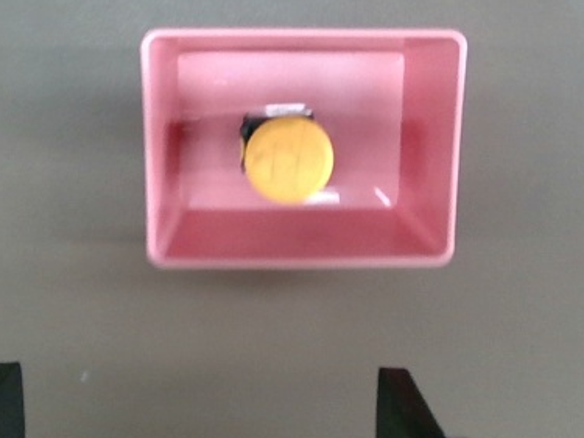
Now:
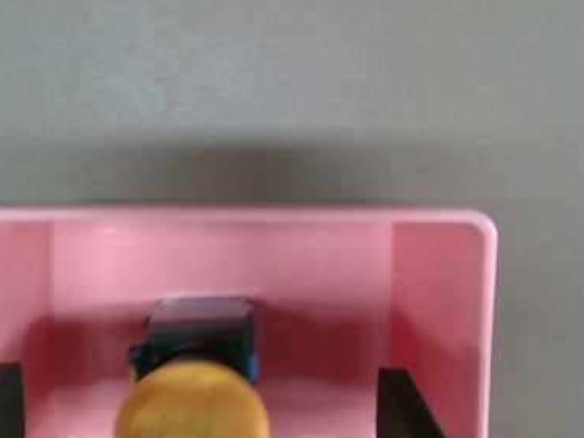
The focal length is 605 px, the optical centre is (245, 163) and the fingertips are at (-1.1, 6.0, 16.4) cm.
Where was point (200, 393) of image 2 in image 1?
[294, 132]
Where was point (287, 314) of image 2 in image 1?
[332, 119]
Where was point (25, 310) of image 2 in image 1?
[170, 112]
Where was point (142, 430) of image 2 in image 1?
[263, 151]
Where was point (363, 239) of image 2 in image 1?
[384, 65]
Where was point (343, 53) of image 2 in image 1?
out of view
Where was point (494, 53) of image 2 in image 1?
out of view
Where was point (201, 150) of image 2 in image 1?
[276, 9]
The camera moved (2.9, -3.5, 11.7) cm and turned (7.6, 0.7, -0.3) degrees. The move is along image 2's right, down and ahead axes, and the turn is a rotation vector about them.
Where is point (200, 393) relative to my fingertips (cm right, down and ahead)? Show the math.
Match in image 1: (294, 132)
Lens distortion: small
Corrected for the turn = (294, 132) rotated by (-7.6, -0.7, 0.3) degrees = (287, 213)
Disparity in y = 213 − 393 = -180 px
Pixels from centre = 213 − 163 = 50 px
Depth = (focal length × move down − pixels from centre × move ahead) / disparity = (605 × (-3.5) − 50 × 11.7) / (-180) = (-2117.5 − 585) / (-180) = -2702.5 / (-180) = 15.0 cm
Right of the camera = (x − centre x) × depth / focal length = (200 − 245) × 15.0 / 605 = -1.1 cm
Down from the camera = (y − centre y) × depth / focal length = (393 − 163) × 15.0 / 605 = 5.7 cm
Offset = (right, down, depth) − fingertips = (-1.1, 5.7, 15.0) − (-1.1, 6.0, 16.4) = (0.0, -0.3, -1.4) cm
Between the fingers? yes
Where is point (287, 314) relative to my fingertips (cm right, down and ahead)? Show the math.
Match in image 1: (332, 119)
Lens distortion: small
Corrected for the turn = (332, 119) rotated by (-7.6, -0.7, 0.3) degrees = (324, 200)
Disparity in y = 200 − 314 = -114 px
Pixels from centre = 200 − 163 = 37 px
Depth = (focal length × move down − pixels from centre × move ahead) / disparity = (605 × (-3.5) − 37 × 11.7) / (-114) = (-2117.5 − 432.9) / (-114) = -2550.4 / (-114) = 22.4 cm
Right of the camera = (x − centre x) × depth / focal length = (287 − 245) × 22.4 / 605 = 1.6 cm
Down from the camera = (y − centre y) × depth / focal length = (314 − 163) × 22.4 / 605 = 5.6 cm
Offset = (right, down, depth) − fingertips = (1.6, 5.6, 22.4) − (-1.1, 6.0, 16.4) = (2.7, -0.4, 6.0) cm
Between the fingers? no
